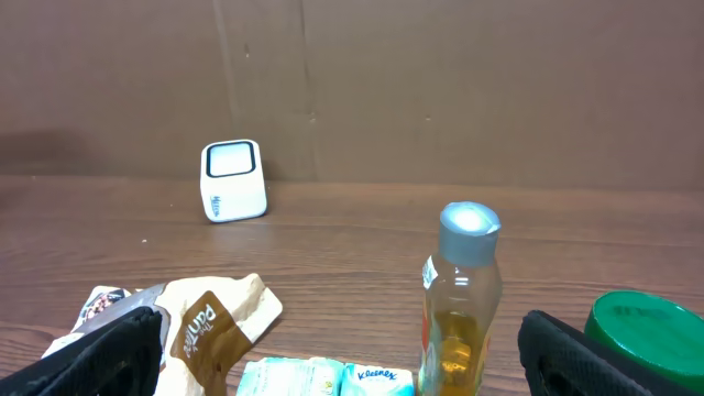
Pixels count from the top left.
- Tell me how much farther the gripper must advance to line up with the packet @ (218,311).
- I'd say 16 cm.
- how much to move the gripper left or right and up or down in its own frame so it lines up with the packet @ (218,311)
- Shift 11 cm left and 14 cm down.
